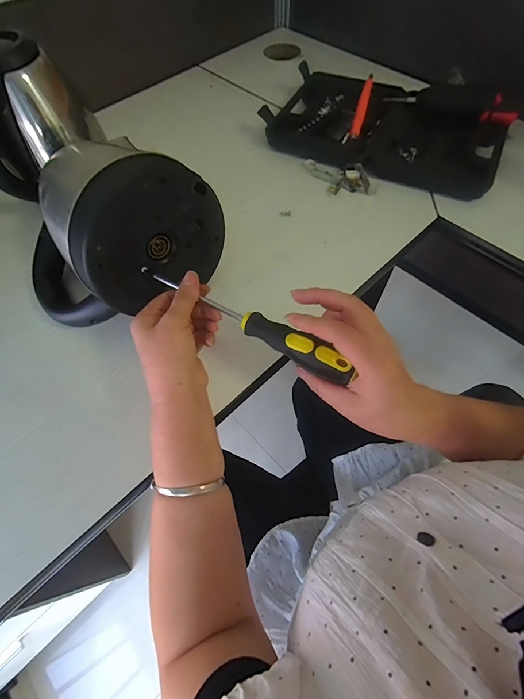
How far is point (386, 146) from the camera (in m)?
0.493
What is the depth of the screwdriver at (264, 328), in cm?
28.8
